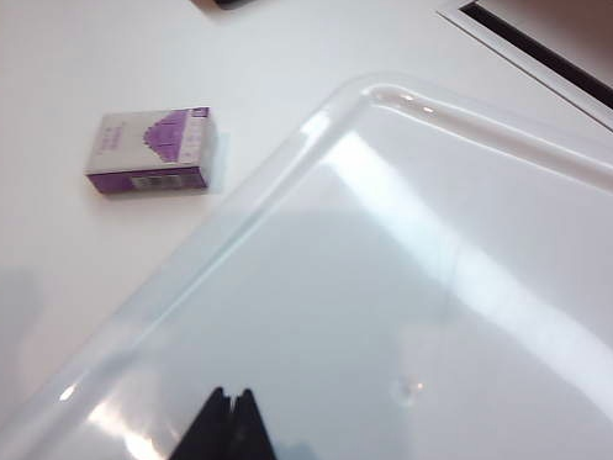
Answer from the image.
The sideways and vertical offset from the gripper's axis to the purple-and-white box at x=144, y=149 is 3.4 inches left and 3.2 inches down.
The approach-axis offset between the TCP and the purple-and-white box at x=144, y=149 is 10.1 inches.
